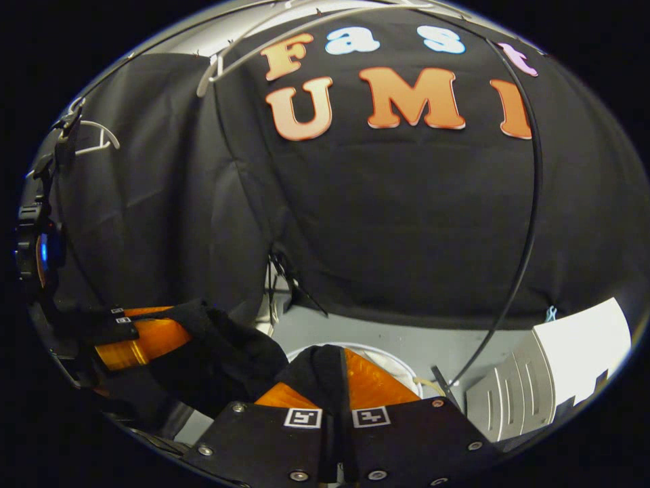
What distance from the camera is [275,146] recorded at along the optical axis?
851 mm

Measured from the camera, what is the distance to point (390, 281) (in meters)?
0.911

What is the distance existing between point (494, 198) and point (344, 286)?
799mm

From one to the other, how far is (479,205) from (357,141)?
1.663ft

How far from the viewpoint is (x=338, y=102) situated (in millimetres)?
655

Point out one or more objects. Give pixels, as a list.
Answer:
- bare white hanger [303, 23]
- black rail [532, 222]
- laundry hamper [393, 362]
- white ribbed panel [512, 400]

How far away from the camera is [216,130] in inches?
34.30

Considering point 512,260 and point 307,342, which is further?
point 307,342

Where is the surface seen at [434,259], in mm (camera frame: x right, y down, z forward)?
(429, 69, 775)

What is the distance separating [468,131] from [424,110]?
0.168m

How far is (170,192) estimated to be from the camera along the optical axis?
0.738m

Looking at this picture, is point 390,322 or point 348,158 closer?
point 348,158

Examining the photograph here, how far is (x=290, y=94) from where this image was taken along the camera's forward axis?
0.711 metres

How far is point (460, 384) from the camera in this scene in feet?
1.881

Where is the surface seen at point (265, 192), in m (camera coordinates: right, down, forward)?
(-0.293, -0.287, 1.005)

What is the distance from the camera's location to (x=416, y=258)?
0.807 meters

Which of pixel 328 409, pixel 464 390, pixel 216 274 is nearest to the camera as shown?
pixel 328 409

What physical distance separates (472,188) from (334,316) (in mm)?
948
